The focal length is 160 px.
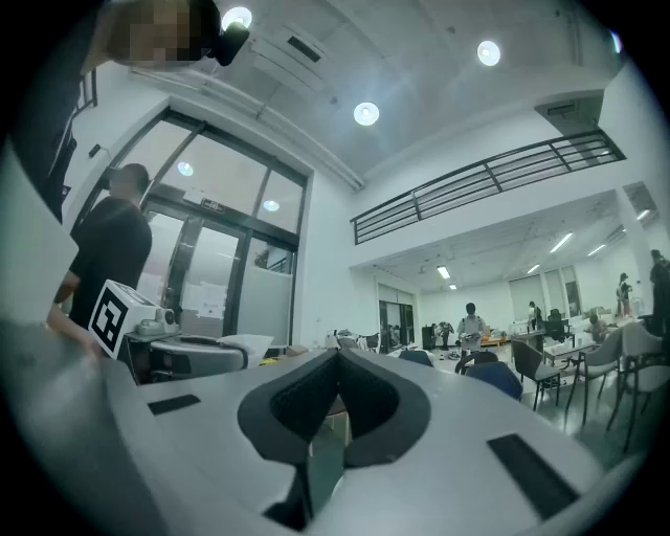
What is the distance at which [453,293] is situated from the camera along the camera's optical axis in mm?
7615

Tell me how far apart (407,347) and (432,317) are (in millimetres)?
2363

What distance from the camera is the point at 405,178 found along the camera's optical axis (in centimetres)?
406.8

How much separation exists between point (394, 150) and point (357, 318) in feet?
17.120

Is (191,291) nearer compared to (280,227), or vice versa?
(191,291)

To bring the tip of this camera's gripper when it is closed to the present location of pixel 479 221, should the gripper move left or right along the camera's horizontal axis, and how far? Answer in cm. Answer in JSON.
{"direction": "right", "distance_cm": 272.3}

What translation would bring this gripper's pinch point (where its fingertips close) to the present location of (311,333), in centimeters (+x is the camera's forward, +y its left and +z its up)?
(310.1, 55.7, -134.2)

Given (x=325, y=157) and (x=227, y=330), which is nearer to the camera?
(x=227, y=330)

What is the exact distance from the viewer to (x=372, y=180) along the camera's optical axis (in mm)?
4996

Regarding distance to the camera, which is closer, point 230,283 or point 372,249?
point 230,283

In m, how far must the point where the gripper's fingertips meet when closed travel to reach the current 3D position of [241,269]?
3.262

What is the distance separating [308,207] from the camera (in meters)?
3.970

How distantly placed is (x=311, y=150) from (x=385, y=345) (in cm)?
755.4

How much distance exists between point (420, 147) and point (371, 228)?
3074 millimetres

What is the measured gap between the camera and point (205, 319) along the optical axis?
221.1 centimetres

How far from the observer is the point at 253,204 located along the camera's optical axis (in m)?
3.306

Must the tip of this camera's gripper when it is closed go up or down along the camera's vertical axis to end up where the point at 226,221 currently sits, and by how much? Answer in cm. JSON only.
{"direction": "up", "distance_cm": 100.2}

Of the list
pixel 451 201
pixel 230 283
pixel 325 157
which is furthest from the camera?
pixel 325 157

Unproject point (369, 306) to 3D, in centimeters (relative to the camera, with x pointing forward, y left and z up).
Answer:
(480.9, -96.7, -119.3)

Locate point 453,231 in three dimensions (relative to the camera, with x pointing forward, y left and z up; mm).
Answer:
(2717, -2312, 722)

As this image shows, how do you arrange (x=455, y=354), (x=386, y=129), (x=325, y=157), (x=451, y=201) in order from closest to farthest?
(x=451, y=201) → (x=386, y=129) → (x=325, y=157) → (x=455, y=354)

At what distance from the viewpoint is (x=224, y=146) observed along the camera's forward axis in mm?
2939

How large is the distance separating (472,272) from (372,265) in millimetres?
4406

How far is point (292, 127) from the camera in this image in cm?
350.7

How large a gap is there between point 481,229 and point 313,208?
12.534 feet

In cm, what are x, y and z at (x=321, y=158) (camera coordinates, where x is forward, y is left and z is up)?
(449.9, 51.6, 352.2)

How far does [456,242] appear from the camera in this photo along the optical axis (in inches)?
131.82
